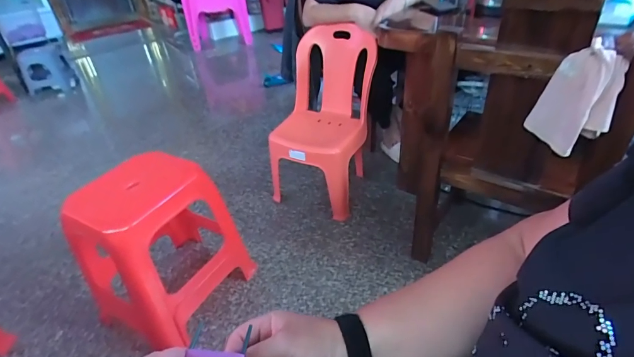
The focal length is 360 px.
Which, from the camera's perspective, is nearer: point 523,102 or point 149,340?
point 523,102

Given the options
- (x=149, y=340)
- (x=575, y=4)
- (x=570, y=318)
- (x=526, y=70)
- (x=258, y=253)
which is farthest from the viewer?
(x=258, y=253)

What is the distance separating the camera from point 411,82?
1.21m

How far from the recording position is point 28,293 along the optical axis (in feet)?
4.17

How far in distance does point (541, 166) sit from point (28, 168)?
2462mm

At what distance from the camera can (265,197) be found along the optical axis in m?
1.61

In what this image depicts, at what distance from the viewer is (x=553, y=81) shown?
73.9 centimetres

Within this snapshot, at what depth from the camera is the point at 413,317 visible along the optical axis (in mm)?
335

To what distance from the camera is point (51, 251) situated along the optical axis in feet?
4.64

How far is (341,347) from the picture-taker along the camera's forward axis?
31.5cm

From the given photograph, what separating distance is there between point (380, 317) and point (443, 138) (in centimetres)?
76.5

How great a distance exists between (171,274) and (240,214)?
1.174ft

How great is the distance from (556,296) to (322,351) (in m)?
0.18

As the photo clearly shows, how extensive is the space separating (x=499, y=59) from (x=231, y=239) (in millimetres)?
872

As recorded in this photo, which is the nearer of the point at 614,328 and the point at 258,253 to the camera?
the point at 614,328

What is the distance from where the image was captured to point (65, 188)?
5.713ft

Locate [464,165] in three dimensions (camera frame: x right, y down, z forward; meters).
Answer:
(0.425, -0.037, 1.044)

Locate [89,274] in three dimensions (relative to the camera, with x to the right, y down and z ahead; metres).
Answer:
(-0.629, 0.264, 1.003)

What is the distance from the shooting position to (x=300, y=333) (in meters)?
0.32

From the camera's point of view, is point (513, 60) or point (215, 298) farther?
point (215, 298)

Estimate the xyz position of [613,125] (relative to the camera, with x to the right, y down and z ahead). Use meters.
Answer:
(0.589, -0.106, 0.722)

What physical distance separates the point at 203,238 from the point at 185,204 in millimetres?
472

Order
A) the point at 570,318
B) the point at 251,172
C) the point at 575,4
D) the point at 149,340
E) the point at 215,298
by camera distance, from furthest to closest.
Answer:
the point at 251,172, the point at 215,298, the point at 149,340, the point at 575,4, the point at 570,318
